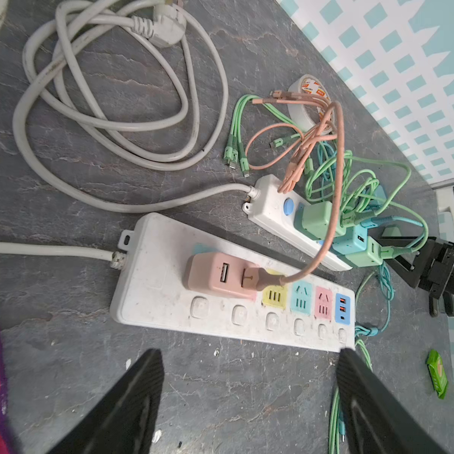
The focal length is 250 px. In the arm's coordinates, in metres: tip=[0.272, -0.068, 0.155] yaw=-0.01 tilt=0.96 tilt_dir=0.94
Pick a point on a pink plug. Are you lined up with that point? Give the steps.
Pink plug: at (220, 277)
Going straight down, the gripper lands at: (133, 327)
Gap right in the image ≈ 0.032 m
Gap up in the image ≈ 0.033 m
Image right, in the arm's axes = (cos(yaw), sin(yaw)) = (cos(-0.01), sin(-0.01)) = (1.000, -0.010)
Image up, in the arm's axes = (-sin(yaw), cos(yaw)) = (0.010, 1.000)
Move = gap right × image right + gap up × image up = 0.032 × (1.000, -0.010) + 0.033 × (0.010, 1.000) = (0.032, 0.033) m
New position = tip + move = (0.272, -0.068) + (0.032, 0.033) = (0.304, -0.035) m
Distance to move = √(0.032² + 0.033²) = 0.046 m
Lined up (within 0.02 m)? 0.046 ≥ 0.02, so no
